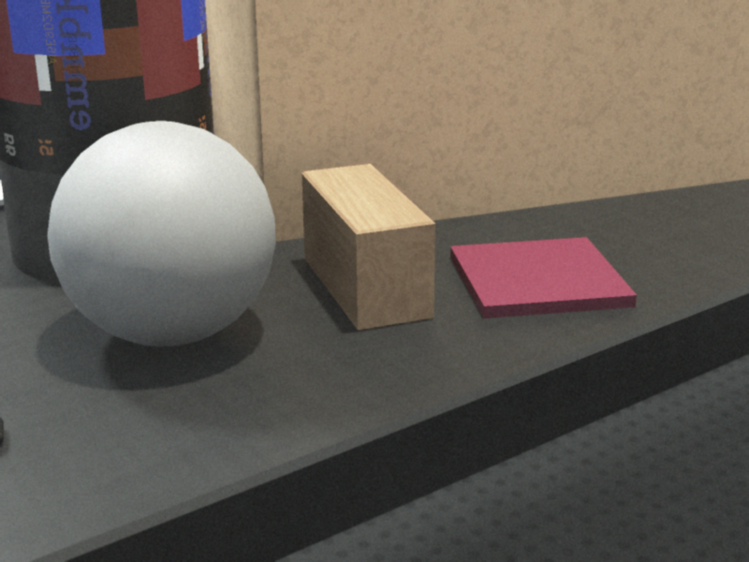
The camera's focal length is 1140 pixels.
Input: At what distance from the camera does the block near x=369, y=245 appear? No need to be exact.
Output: 34 cm.
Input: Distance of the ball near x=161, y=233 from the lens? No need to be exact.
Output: 31 cm.
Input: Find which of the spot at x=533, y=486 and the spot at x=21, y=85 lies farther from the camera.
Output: The spot at x=533, y=486.
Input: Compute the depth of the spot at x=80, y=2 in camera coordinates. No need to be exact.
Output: 35 cm.
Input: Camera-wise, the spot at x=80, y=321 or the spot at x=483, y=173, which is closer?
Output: The spot at x=80, y=321.
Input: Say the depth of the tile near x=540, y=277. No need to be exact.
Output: 38 cm.
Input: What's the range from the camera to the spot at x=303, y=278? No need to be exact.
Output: 39 cm.
